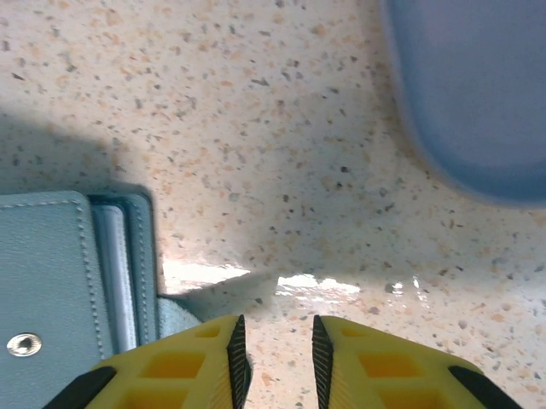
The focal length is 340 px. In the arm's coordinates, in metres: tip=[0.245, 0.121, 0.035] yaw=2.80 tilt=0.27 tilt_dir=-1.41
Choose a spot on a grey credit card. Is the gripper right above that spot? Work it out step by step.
Grey credit card: at (108, 217)
Where the gripper would land: (289, 286)
Error right in the picture ≈ -0.059 m
Error up in the picture ≈ 0.027 m
Picture right, in the arm's axes = (cos(yaw), sin(yaw)) = (cos(2.80), sin(2.80)) = (-0.942, 0.335)
Picture up, in the arm's axes = (-sin(yaw), cos(yaw)) = (-0.335, -0.942)
Move = error right × picture right + error up × picture up = -0.059 × (-0.942, 0.335) + 0.027 × (-0.335, -0.942) = (0.047, -0.045) m
Target = tip + move = (0.245, 0.121) + (0.047, -0.045) = (0.292, 0.076) m
Length of the move = √(0.047² + (-0.045)²) = 0.065 m
Lined up (within 0.02 m)? 0.065 ≥ 0.02, so no
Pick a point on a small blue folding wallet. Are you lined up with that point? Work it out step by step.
Small blue folding wallet: at (80, 304)
Where the gripper would land: (289, 286)
Error right in the picture ≈ -0.068 m
Error up in the picture ≈ -0.001 m
Picture right, in the arm's axes = (cos(yaw), sin(yaw)) = (cos(2.80), sin(2.80)) = (-0.942, 0.335)
Picture up, in the arm's axes = (-sin(yaw), cos(yaw)) = (-0.335, -0.942)
Move = error right × picture right + error up × picture up = -0.068 × (-0.942, 0.335) + (-0.001) × (-0.335, -0.942) = (0.064, -0.022) m
Target = tip + move = (0.245, 0.121) + (0.064, -0.022) = (0.309, 0.099) m
Length of the move = √(0.064² + (-0.022)²) = 0.068 m
Lined up (within 0.02 m)? 0.068 ≥ 0.02, so no
